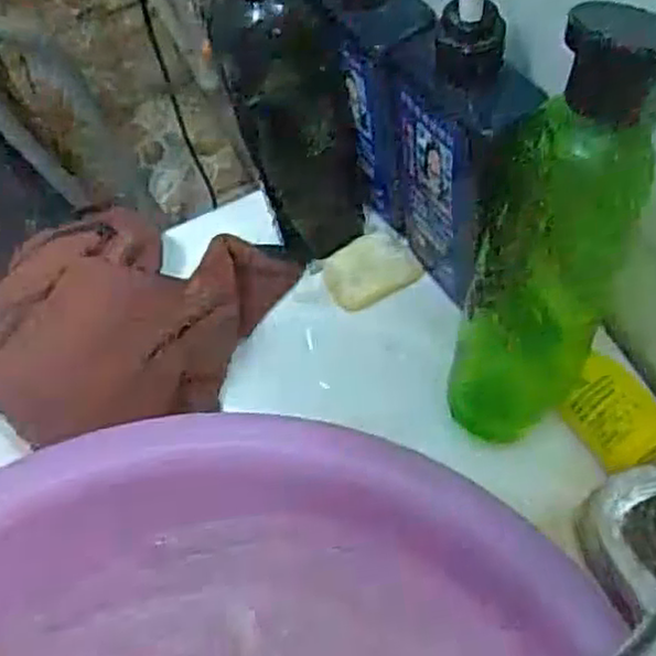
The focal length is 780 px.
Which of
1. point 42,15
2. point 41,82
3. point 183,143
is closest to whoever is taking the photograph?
point 42,15

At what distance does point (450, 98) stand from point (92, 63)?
0.637 meters

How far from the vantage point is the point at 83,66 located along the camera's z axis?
837mm

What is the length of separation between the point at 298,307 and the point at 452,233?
93 millimetres

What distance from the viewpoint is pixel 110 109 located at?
35.34 inches

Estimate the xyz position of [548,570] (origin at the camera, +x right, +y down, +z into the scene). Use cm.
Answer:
(9.2, 10.1, 32.8)

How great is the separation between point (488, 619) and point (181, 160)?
76.4 centimetres

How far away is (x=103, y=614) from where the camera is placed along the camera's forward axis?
1.086 feet

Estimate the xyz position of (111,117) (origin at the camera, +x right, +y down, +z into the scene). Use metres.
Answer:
(-0.252, -0.246, 0.908)

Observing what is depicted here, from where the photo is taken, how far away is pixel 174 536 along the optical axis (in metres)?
0.335

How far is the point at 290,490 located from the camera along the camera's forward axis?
1.110 feet

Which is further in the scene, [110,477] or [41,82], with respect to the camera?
[41,82]

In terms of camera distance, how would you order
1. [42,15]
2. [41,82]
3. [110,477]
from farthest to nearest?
[41,82], [42,15], [110,477]

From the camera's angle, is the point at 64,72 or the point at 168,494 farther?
the point at 64,72

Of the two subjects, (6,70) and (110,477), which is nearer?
(110,477)

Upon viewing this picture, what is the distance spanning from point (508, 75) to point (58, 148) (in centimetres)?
74.1

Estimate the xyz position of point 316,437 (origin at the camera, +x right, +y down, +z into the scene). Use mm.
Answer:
(-5, 47, 339)

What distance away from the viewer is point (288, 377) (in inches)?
15.69

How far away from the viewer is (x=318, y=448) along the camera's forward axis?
0.339 m

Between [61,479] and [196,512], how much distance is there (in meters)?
0.056

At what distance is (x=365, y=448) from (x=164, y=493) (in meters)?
0.085

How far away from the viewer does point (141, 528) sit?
33.1 cm

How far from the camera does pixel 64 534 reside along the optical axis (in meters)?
0.322
